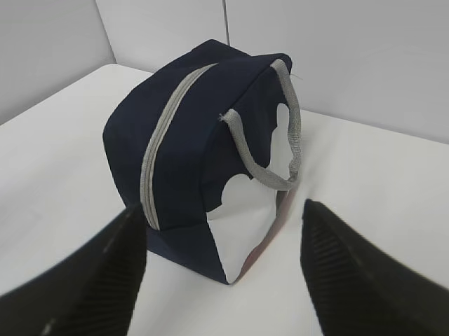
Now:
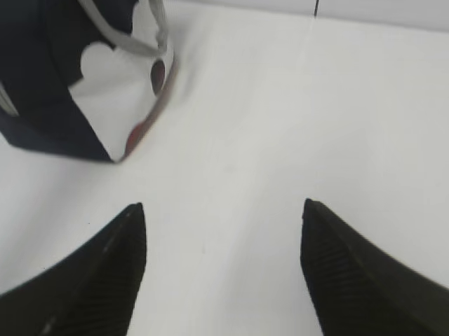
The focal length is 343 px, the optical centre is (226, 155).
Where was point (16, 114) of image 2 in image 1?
[157, 228]
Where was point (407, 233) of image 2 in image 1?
out of view
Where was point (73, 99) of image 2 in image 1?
[207, 221]
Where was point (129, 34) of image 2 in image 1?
[266, 168]
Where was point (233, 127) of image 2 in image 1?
hidden
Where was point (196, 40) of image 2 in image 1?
[317, 160]
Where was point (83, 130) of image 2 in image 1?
[209, 249]
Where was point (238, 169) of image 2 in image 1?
hidden
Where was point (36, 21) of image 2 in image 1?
[198, 162]
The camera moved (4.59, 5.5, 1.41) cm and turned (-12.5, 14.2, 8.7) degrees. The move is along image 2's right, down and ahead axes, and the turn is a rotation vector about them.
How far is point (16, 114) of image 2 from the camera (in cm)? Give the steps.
In image 1: (157, 228)
Lens distortion: small
Corrected for the turn = (157, 228) rotated by (12.5, -14.2, -8.7) degrees = (72, 172)
Disparity in y = 172 - 114 = 58 px
Pixels from centre = 172 - 155 = 17 px
Depth = (focal length * move down - pixels from centre * move ahead) / disparity = (343 * 5.5 - 17 * 1.41) / 58 = (1886.5 - 23.97) / 58 = 1862.53 / 58 = 32.1 cm
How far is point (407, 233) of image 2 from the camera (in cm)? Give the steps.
In image 1: out of view, so can't triangulate
Depth by eye ≈ 33.6 cm
